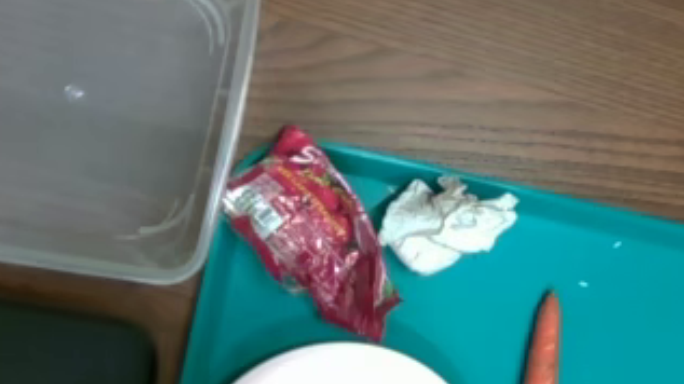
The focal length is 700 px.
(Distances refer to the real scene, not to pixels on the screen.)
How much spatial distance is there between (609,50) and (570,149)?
2.90 inches

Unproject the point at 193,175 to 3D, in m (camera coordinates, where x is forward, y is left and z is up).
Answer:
(0.429, 0.087, 0.009)

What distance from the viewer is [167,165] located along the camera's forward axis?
43.0 centimetres

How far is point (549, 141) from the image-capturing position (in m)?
0.458

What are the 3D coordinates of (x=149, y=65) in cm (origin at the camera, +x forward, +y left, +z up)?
(43.3, 11.1, 7.3)

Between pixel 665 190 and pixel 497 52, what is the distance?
15.0 centimetres

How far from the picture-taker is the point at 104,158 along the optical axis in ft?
1.402

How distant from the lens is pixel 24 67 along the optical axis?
42.7 centimetres

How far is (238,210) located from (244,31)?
113 millimetres

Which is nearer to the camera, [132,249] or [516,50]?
[132,249]

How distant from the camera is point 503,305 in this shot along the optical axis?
0.443m

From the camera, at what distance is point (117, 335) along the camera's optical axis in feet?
1.367

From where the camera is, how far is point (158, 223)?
42.7 centimetres

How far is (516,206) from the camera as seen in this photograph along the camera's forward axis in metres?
0.447

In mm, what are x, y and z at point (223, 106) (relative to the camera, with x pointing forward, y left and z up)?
(430, 69, 50)

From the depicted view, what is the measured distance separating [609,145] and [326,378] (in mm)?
242

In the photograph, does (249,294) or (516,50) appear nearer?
(249,294)

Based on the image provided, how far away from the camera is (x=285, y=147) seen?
400 millimetres

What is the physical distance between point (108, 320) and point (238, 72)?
17.7 cm

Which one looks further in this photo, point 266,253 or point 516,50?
point 516,50

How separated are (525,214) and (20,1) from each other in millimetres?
326
